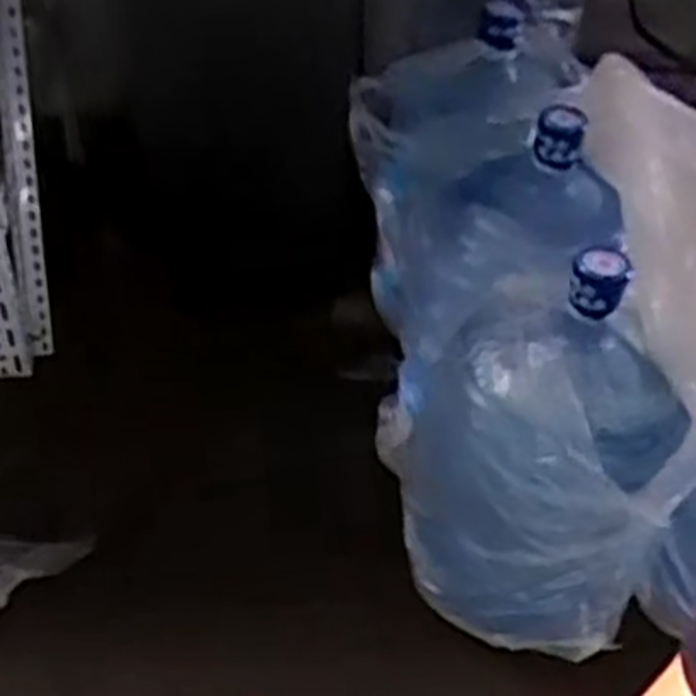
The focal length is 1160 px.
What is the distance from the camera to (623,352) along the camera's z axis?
1217mm

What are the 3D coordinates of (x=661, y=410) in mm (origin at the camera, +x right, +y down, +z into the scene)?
(319, 66, 1224)

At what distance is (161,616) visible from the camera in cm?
159.8

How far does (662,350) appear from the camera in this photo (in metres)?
1.19

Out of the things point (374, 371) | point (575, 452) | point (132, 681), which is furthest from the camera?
point (374, 371)

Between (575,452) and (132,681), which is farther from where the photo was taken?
(132,681)

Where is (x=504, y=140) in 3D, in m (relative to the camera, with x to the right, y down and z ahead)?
(0.202, -0.268, 1.593)

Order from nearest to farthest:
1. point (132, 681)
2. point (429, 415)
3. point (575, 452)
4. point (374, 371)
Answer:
point (575, 452), point (429, 415), point (132, 681), point (374, 371)

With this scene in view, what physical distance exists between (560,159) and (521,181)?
0.05 metres

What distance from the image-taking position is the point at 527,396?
119.3 cm

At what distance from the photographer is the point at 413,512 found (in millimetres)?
1407

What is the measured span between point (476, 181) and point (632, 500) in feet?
1.50

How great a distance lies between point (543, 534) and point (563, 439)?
0.12 metres

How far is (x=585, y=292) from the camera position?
119.2 cm

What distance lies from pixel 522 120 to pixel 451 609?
65.1 centimetres

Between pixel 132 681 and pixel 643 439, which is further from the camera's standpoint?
pixel 132 681

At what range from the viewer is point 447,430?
4.279 ft

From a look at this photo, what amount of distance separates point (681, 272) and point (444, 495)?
355mm

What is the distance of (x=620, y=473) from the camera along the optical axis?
1.24 meters

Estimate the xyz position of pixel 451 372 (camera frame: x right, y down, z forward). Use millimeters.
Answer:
(109, 28, 1259)

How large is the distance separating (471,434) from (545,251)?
282 mm

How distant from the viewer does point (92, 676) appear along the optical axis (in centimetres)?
150.3
